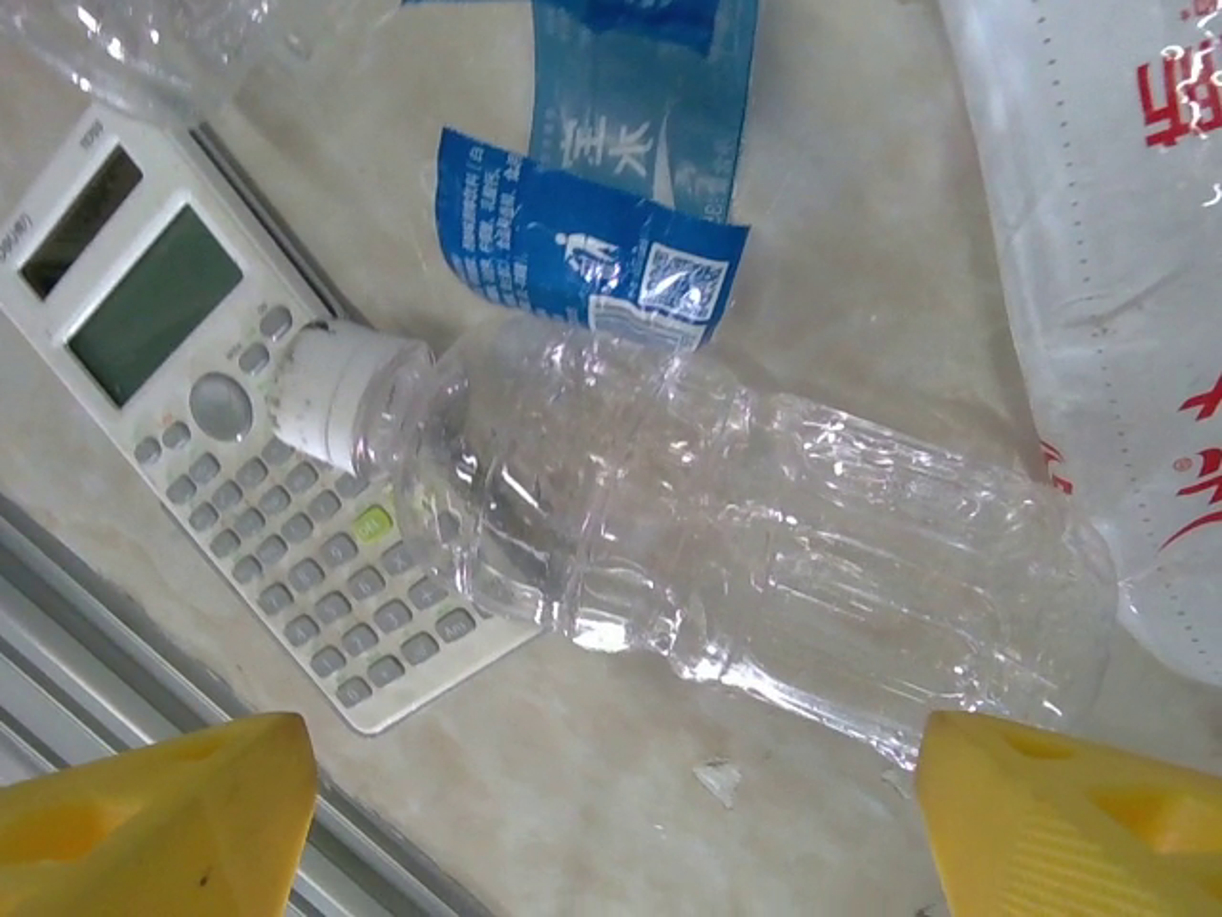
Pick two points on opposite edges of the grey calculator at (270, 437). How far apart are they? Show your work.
Actual size ≈ 17.0 cm
Edge pixels: (48, 163), (465, 678)
Size in the image = √((465 − 48)² + (678 − 163)²) = 663 px
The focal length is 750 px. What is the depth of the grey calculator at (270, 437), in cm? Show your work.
Depth = focal length × actual size ÷ size in the image = 750 × 17.0 ÷ 663 = 19.2 cm
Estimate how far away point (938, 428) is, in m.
0.169
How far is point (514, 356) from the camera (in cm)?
18.6
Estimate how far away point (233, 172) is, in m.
0.186
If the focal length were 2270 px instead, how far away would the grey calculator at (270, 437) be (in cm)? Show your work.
Depth = focal length × actual size ÷ size in the image = 2270 × 17.0 ÷ 663 = 58.2 cm
